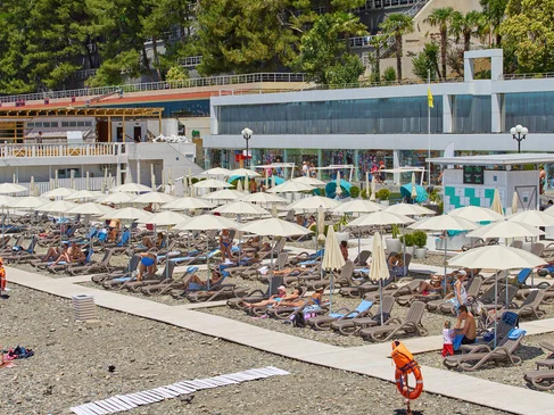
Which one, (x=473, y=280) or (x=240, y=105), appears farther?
(x=240, y=105)

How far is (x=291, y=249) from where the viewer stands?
34.0 metres

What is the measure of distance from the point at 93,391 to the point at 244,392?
242 cm

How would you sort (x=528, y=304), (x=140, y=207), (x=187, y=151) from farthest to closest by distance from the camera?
(x=187, y=151) → (x=140, y=207) → (x=528, y=304)

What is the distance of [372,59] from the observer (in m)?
76.1

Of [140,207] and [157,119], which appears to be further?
[157,119]

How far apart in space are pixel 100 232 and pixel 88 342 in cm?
1514

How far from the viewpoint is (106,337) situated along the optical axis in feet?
70.2

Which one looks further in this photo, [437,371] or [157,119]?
[157,119]

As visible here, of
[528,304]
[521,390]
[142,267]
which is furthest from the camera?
[142,267]

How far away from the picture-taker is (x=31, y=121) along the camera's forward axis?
215ft

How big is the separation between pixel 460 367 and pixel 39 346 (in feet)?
27.0

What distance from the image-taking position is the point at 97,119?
6828cm

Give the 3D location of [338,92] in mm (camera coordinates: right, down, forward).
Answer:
(3415, -6388, 60785)

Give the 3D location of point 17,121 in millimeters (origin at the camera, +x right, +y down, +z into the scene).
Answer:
(-15375, -5125, 65015)

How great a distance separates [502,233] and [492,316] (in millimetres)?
4052

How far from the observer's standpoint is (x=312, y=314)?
71.7 feet

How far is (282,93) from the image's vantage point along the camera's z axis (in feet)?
210

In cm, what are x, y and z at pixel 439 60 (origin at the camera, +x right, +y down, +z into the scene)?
(1056, -953, 7094)

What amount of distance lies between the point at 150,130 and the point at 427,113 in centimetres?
2323

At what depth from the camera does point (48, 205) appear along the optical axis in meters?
35.2

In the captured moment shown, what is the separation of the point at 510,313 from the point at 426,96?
37.9 m

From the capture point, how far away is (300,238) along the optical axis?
1434 inches
